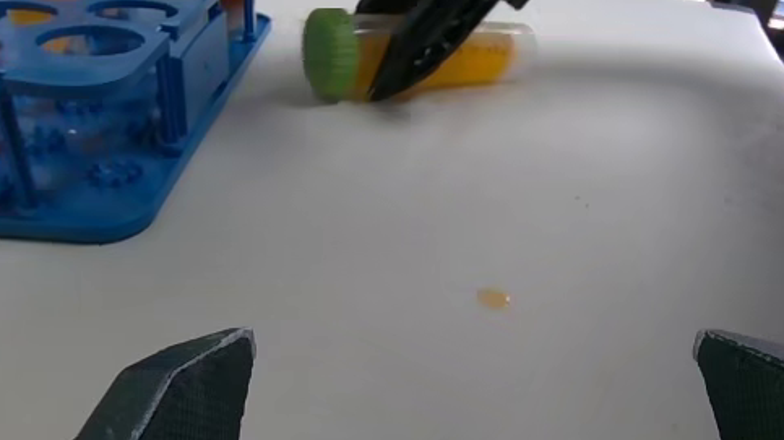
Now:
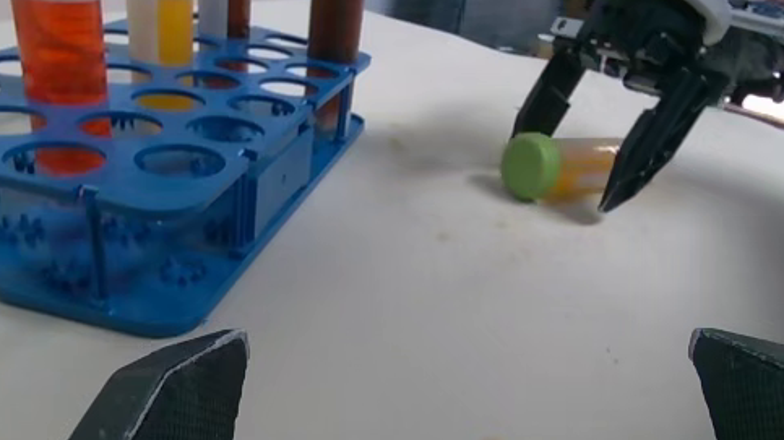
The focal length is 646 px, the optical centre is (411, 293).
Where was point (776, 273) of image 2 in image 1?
[710, 116]
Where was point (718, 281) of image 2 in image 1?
[660, 128]
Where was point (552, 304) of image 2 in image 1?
[510, 163]
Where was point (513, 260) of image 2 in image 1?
[460, 130]
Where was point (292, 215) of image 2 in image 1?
[219, 112]
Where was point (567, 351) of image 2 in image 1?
[537, 202]
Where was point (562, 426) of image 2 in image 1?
[552, 266]
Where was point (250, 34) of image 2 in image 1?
out of view
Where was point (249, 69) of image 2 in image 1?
out of view
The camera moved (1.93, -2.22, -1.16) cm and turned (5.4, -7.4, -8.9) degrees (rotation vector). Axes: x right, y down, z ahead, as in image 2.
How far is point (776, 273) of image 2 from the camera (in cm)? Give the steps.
Same point in image 1: (710, 116)
Lens distortion: small
With the camera's turn undone = (710, 116) rotated by (-5.4, 7.4, 8.9) degrees = (832, 227)
Parallax in x = 832 − 776 = 56 px
Pixels from centre = 832 − 411 = 421 px
Depth = (focal length × move right − pixels from centre × move ahead) / parallax = (646 × 1.93 − 421 × (-1.16)) / 56 = (1246.78 − (-488.36)) / 56 = 1735.14 / 56 = 31.0 cm
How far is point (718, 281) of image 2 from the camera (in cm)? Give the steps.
Same point in image 1: (660, 128)
Lens distortion: small
With the camera's turn undone = (660, 128) rotated by (-5.4, 7.4, 8.9) degrees = (775, 232)
Parallax in x = 775 − 718 = 57 px
Pixels from centre = 775 − 411 = 364 px
Depth = (focal length × move right − pixels from centre × move ahead) / parallax = (646 × 1.93 − 364 × (-1.16)) / 57 = (1246.78 − (-422.24)) / 57 = 1669.02 / 57 = 29.3 cm
